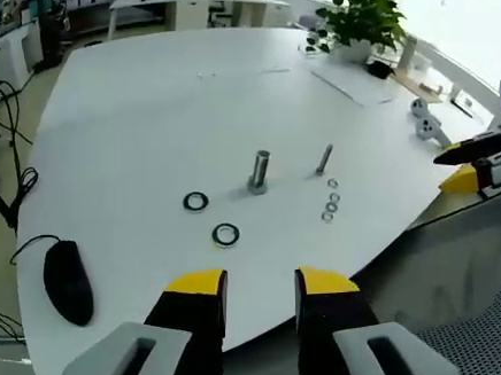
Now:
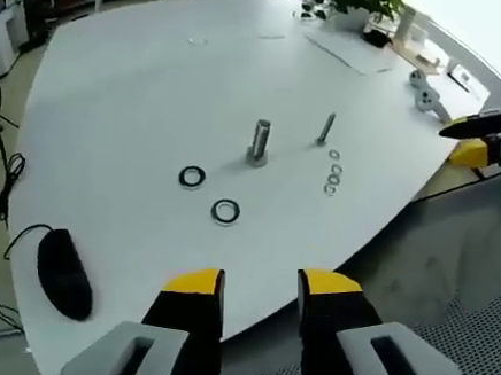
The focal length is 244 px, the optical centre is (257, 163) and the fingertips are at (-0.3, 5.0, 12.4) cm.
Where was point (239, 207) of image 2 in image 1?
[239, 231]
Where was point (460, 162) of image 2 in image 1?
[451, 189]
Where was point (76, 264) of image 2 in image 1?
[81, 273]
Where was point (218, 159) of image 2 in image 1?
[221, 187]
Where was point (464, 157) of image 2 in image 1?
[456, 184]
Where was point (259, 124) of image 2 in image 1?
[258, 154]
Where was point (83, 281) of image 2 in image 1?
[86, 289]
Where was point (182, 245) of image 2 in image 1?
[183, 263]
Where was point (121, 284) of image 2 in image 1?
[123, 294]
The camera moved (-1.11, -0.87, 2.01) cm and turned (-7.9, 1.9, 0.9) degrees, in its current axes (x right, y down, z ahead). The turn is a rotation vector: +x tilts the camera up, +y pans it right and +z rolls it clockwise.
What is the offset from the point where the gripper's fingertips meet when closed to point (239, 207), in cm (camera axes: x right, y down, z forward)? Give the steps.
Match in image 1: (239, 231)
Lens distortion: too large to triangulate
Estimated depth: about 30.0 cm
Right of the camera = (x - centre x) * depth / focal length = (239 - 257) * 30.0 / 244 = -2.2 cm
Down from the camera = (y - centre y) * depth / focal length = (207 - 163) * 30.0 / 244 = 5.4 cm
From the fingertips = (right, down, depth) - fingertips = (-2.2, 5.4, 30.0) - (-0.3, 5.0, 12.4) = (-1.9, 0.4, 17.6) cm
Would the fingertips close on that exact spot? no
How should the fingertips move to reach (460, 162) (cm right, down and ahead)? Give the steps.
Match in image 1: (451, 189)
Lens distortion: too large to triangulate
Estimated depth: about 20.8 cm
Right of the camera: about 23.3 cm
Down from the camera: about -0.1 cm
From the fingertips = (right, down, depth) - fingertips = (23.3, -0.1, 20.8) - (-0.3, 5.0, 12.4) = (23.6, -5.1, 8.4) cm
Would the fingertips close on that exact spot? no
